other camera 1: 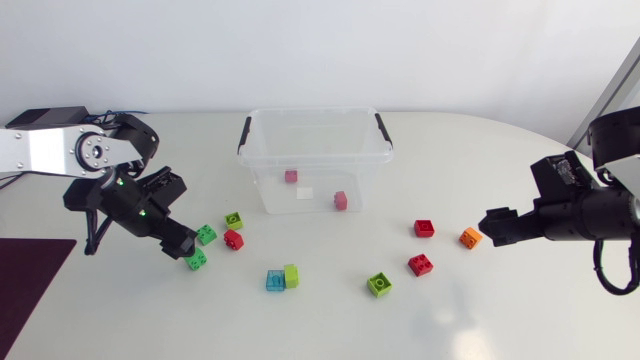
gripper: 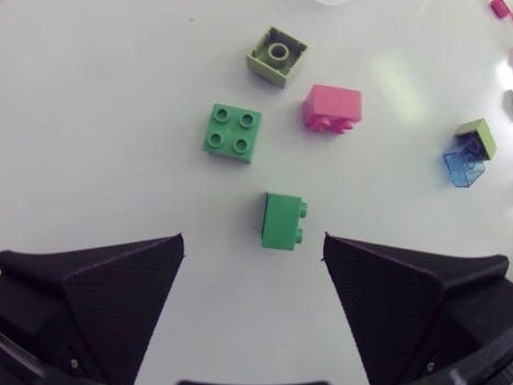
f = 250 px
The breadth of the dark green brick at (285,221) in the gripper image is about 21 millimeters.
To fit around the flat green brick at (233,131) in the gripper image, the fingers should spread 31 millimeters.
